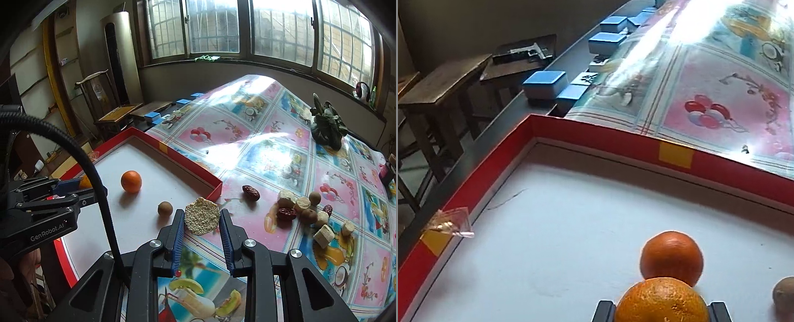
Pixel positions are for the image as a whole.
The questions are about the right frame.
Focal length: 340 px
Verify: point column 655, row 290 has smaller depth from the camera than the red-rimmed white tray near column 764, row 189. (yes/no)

Yes.

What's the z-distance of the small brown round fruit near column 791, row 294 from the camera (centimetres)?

15.4 centimetres.

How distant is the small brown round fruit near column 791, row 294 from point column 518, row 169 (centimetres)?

21.8 centimetres.

